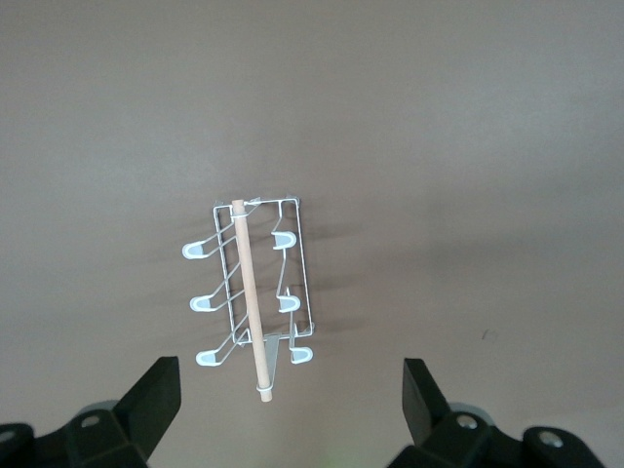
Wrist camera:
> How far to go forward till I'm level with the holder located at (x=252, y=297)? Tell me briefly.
Around 27.6 centimeters to go.
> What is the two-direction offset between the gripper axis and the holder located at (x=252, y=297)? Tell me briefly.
Move 6.4 centimeters to the left and 3.2 centimeters down.
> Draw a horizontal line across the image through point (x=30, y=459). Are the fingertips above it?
Yes.
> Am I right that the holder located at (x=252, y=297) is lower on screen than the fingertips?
No.
